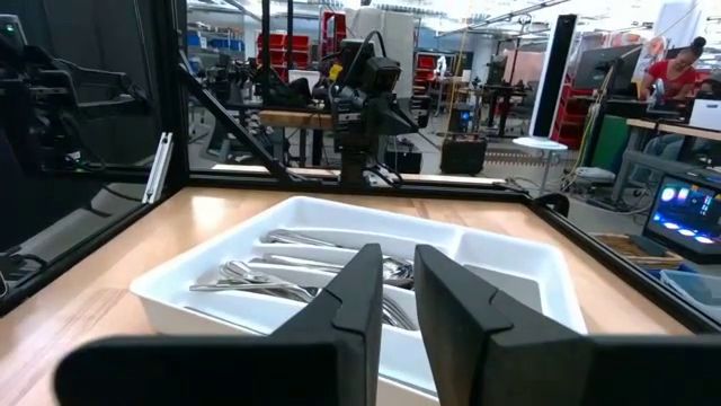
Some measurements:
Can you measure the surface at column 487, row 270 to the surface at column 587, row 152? Approx. 3.58 m
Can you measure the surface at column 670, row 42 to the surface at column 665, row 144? Approx. 1.12 m
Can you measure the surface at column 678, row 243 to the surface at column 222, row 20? Approx. 4.16 m
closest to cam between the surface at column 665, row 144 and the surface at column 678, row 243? The surface at column 678, row 243
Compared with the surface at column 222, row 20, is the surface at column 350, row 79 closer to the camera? Yes
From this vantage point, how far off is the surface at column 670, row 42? Approx. 3.26 m
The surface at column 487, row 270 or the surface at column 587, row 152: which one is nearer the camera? The surface at column 487, row 270
